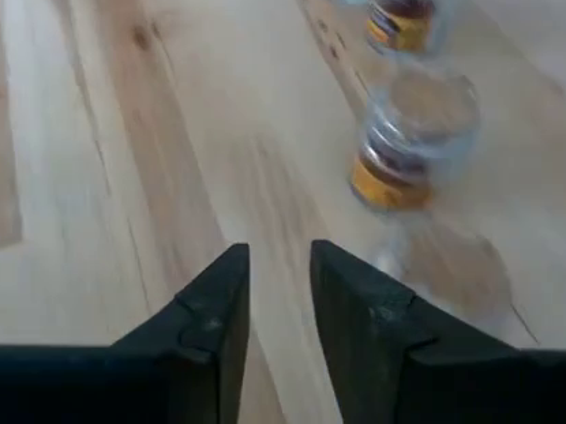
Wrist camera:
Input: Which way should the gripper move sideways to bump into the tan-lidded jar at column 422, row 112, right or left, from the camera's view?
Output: right
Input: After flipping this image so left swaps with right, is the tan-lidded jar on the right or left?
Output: left
